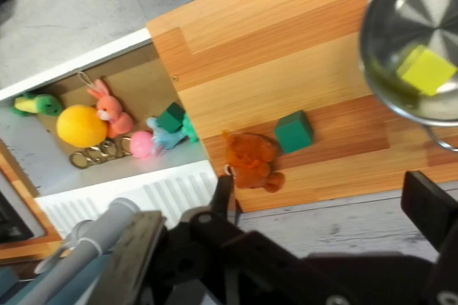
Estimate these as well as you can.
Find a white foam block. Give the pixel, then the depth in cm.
I don't see any white foam block in this image.
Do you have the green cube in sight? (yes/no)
yes
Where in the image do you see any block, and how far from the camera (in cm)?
(427, 70), 24.2 centimeters
